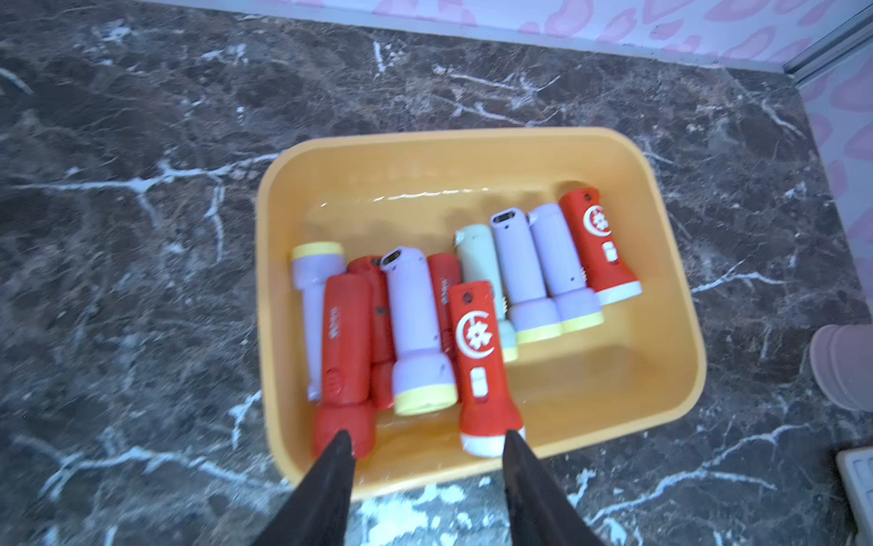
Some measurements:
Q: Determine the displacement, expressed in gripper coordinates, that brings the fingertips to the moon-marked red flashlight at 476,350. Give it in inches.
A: Move 1.5in to the right, 2.7in down and 4.7in forward.
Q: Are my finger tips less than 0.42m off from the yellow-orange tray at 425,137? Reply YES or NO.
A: YES
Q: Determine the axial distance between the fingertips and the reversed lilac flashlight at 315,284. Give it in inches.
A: The reversed lilac flashlight at 315,284: 6.4in.
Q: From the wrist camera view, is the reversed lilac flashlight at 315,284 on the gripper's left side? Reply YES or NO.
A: YES
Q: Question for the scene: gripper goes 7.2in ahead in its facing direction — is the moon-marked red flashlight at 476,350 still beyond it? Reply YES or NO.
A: NO
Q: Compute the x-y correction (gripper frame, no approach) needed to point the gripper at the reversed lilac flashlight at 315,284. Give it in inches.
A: To center the reversed lilac flashlight at 315,284 on the tool axis, the gripper moves 3.7in to the left and 1.5in down.
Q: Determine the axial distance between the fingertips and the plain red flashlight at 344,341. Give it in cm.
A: About 11.5cm.
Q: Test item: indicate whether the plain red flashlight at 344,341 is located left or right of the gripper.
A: It's left for the plain red flashlight at 344,341.
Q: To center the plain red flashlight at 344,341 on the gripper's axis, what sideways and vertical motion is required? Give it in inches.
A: The alignment correction needed for the plain red flashlight at 344,341 in the gripper's frame is 2.4in to the left and 2.2in down.
